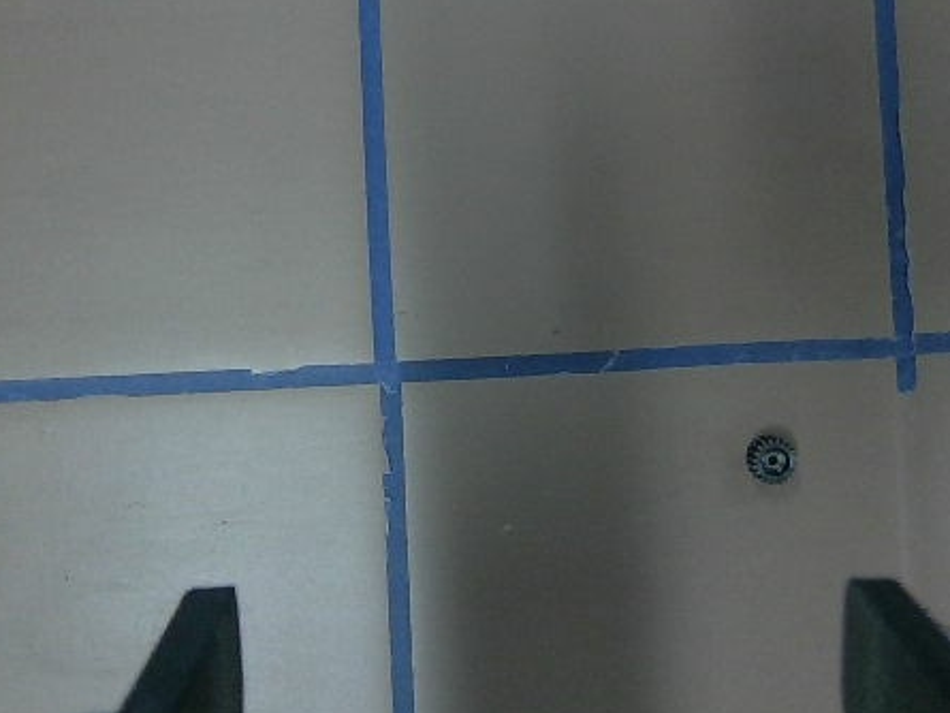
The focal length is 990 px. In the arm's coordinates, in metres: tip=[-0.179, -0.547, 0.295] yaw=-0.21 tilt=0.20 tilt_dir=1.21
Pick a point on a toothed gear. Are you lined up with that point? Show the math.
Toothed gear: pixel (773, 457)
Going straight down, the gripper lands at: (473, 428)
Offset right in the image ≈ 0.139 m
Offset up in the image ≈ -0.016 m
Image right, in the arm's axes = (cos(yaw), sin(yaw)) = (cos(-0.21), sin(-0.21)) = (0.978, -0.208)
Image up, in the arm's axes = (-sin(yaw), cos(yaw)) = (0.208, 0.978)
Move = offset right × image right + offset up × image up = 0.139 × (0.978, -0.208) + (-0.016) × (0.208, 0.978) = (0.133, -0.045) m
Target = tip + move = (-0.179, -0.547) + (0.133, -0.045) = (-0.046, -0.592) m
Distance to move = √(0.133² + (-0.045)²) = 0.140 m
Lined up (within 0.02 m)? 0.140 ≥ 0.02, so no
